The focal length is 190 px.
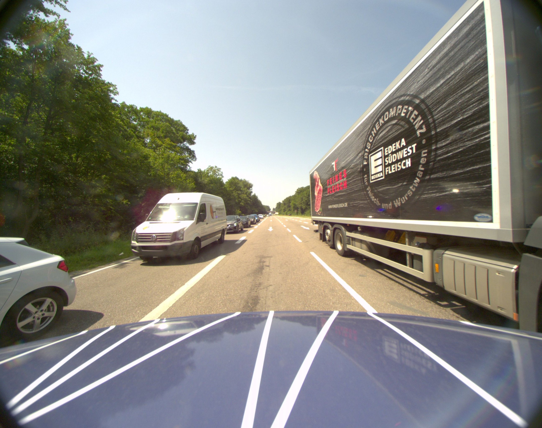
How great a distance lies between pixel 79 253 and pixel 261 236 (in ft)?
31.2

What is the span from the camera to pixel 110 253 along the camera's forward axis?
7.77 meters

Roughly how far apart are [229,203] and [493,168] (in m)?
56.2

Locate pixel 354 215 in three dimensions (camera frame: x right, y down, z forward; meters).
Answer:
(2.19, -0.02, 5.06)

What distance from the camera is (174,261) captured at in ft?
23.4

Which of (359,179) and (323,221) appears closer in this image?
(359,179)

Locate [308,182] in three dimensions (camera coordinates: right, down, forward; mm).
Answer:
(1977, -1777, 10220)

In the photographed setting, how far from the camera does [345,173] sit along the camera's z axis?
5.43 meters

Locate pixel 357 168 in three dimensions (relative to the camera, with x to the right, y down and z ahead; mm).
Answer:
(2084, -1150, 4649)

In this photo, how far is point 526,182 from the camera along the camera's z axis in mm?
1789

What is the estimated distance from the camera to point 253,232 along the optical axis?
58.2ft

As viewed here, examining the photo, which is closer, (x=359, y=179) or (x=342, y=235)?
(x=359, y=179)

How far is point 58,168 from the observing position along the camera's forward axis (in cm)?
1366

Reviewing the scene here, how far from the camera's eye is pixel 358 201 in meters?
4.76

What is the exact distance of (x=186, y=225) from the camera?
667 centimetres

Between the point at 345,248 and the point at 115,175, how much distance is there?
17.4 m

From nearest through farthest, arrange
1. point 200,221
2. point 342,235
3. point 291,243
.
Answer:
1. point 342,235
2. point 200,221
3. point 291,243

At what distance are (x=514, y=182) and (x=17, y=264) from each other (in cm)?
578

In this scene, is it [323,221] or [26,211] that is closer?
[323,221]

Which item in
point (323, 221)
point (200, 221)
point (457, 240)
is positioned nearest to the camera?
point (457, 240)

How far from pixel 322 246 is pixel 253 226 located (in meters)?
17.7

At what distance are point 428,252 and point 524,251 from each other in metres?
1.84

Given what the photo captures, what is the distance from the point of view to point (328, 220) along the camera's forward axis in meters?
7.16
